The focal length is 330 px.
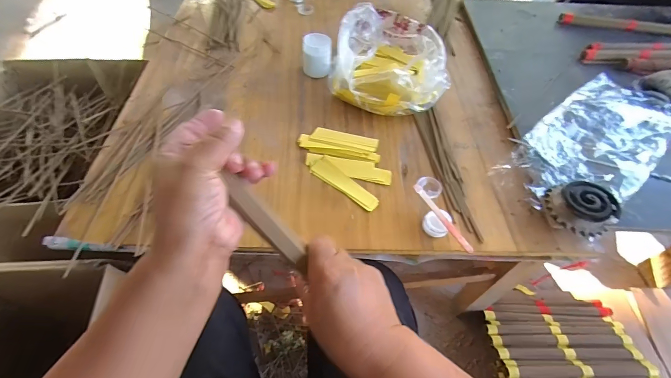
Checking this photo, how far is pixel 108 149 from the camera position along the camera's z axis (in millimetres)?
534

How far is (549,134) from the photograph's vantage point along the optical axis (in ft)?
1.804

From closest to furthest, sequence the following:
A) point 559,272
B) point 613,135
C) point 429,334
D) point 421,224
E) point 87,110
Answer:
point 421,224
point 613,135
point 87,110
point 429,334
point 559,272

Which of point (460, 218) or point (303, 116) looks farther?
point (303, 116)

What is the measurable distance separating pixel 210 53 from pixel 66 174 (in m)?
0.353

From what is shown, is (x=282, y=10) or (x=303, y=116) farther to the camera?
(x=282, y=10)

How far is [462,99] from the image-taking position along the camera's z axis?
65.1 cm

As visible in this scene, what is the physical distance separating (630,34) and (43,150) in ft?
4.166

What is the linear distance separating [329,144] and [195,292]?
1.213ft

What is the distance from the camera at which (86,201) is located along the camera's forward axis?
47.7 cm

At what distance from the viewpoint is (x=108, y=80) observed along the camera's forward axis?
70.5 centimetres

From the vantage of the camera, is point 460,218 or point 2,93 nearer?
point 460,218

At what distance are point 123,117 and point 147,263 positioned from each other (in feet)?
1.501

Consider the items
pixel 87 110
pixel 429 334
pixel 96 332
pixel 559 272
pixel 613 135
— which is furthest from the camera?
pixel 559 272

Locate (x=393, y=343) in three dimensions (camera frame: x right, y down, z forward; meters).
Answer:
(0.043, 0.113, 0.242)

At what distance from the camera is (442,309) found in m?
0.844

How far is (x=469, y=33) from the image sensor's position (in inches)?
30.36

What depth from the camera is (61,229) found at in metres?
0.458

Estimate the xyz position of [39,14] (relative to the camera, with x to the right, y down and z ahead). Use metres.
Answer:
(-1.273, -0.749, 1.415)

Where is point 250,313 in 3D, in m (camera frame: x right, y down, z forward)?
(-0.208, 0.302, 0.802)

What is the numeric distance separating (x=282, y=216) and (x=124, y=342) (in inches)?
11.00

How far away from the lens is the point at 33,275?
0.531 m

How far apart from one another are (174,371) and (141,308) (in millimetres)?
62
